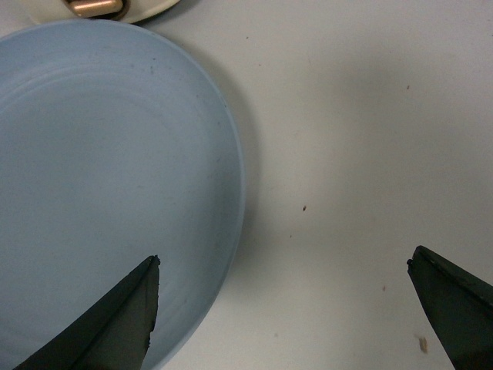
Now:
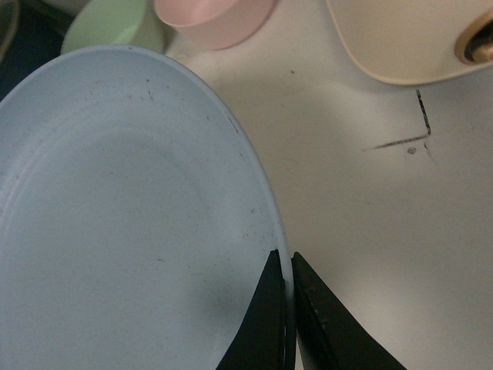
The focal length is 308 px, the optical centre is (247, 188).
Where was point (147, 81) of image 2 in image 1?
moved
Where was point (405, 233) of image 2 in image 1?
[29, 172]
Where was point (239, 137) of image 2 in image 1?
moved
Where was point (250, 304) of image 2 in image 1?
on the gripper
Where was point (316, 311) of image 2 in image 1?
on the gripper
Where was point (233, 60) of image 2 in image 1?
out of view
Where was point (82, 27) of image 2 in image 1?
out of view
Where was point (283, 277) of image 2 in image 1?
on the gripper
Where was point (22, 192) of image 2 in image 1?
out of view
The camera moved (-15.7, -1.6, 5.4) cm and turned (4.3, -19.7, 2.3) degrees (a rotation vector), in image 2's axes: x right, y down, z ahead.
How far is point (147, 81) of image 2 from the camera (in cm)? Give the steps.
Match in image 1: it moved, so can't triangulate
Depth by eye ≈ 14.1 cm
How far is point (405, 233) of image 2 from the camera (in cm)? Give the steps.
Match in image 1: (29, 172)
Lens distortion: small
With the camera's turn undone = (29, 172) rotated by (-4.3, 19.7, -2.3) degrees = (161, 202)
Parallax in x = 161 - 405 = -244 px
Pixels from centre = 161 - 247 = -86 px
Depth = (focal length · move right - pixels from centre · move ahead) / parallax = (308 · (-15.7) - (-86) · 5.4) / (-244) = (-4835.6 - (-464.4)) / (-244) = -4371.2 / (-244) = 17.9 cm
